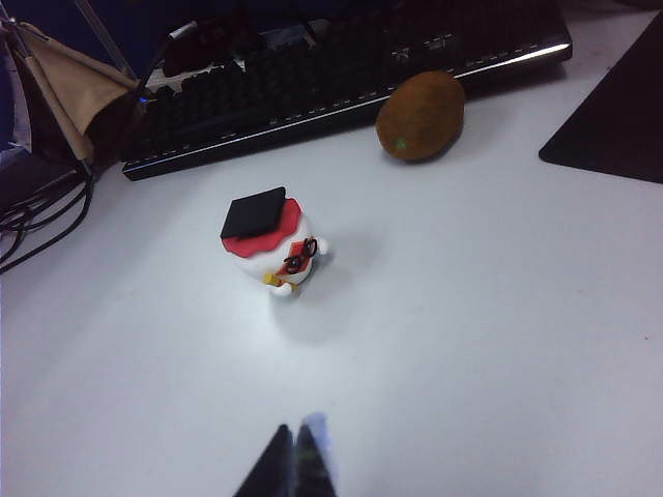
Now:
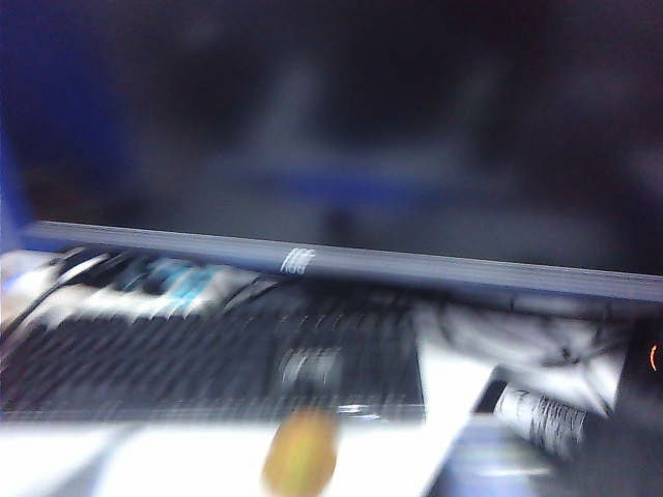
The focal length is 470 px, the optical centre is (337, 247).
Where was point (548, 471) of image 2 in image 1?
out of view
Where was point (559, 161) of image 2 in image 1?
out of view
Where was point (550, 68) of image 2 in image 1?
out of view
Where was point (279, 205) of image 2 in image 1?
out of view
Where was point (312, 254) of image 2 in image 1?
out of view
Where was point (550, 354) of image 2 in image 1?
out of view
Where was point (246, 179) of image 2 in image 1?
out of view
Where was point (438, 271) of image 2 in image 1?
out of view
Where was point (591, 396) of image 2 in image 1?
out of view
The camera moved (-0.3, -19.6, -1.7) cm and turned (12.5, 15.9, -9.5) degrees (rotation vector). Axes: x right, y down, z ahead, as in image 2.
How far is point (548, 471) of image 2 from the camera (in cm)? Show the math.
In image 1: out of view, so can't triangulate
Depth by eye ≈ 39.9 cm
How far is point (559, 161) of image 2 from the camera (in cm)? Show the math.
In image 1: out of view, so can't triangulate
Depth by eye ≈ 34.7 cm
